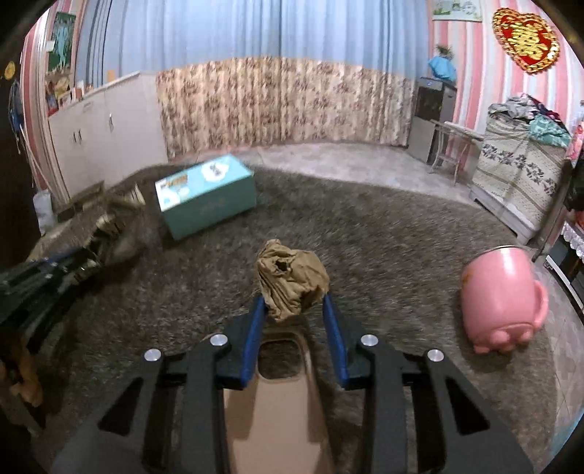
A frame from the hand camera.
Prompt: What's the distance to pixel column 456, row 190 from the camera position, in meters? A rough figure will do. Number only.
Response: 1.63

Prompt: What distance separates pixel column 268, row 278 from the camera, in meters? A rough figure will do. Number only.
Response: 0.12

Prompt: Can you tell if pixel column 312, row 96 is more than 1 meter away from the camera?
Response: Yes

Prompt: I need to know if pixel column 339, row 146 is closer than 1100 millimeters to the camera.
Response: No

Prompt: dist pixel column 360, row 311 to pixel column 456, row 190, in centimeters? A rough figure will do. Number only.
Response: 212

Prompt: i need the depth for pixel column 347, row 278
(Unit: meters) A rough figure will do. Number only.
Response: 0.19

